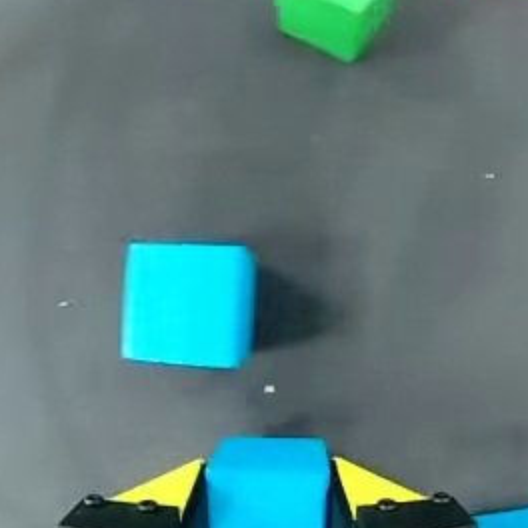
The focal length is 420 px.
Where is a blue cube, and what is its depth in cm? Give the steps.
Pixel: (187, 291)
Opposite edges: (187, 364), (191, 244)
Span in the image = sqrt((191 - 187)**2 + (364 - 244)**2) = 120 px
Real span ~ 2.9 cm
Depth = focal length * real span / span in the image = 420 * 2.9 / 120 = 10.2 cm
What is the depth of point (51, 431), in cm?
13.5
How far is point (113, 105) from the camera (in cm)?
13.2
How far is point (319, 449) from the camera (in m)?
0.104
